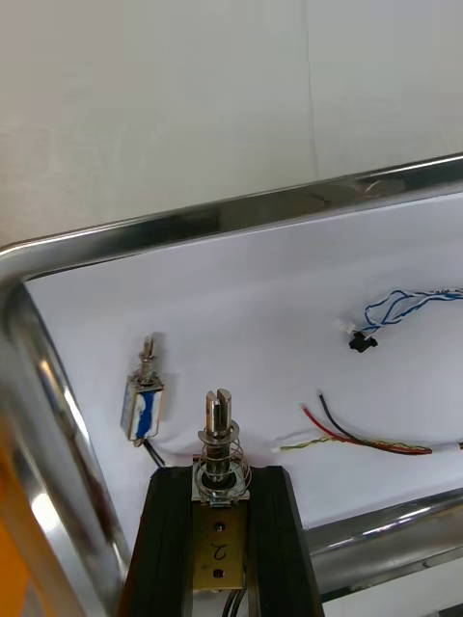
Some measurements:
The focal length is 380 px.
(1) Which is nearer in depth, the spot at (x=295, y=347) or the spot at (x=52, y=24)?
Solution: spot at (x=52, y=24)
(2) Estimate the true distance between the spot at (x=254, y=412) and the spot at (x=52, y=24). Measure in cm. Number only.
Solution: 19.8
(3) Distance of the spot at (x=112, y=96) from the lens (cm)? Number only.
Solution: 15.0
(4) How far is it from the spot at (x=112, y=96) over to the spot at (x=295, y=347) (cm)? Number only.
Solution: 14.6
(5) need distance the spot at (x=153, y=360) to the spot at (x=412, y=312)
Measure in cm. Number only.
Solution: 14.3
(6) Please identify which of the spot at (x=153, y=360) and the spot at (x=254, y=412) is nearest the camera.
Solution: spot at (x=153, y=360)
(7) Say the depth of the spot at (x=412, y=312). Measure in cm. Number only.
Solution: 21.1
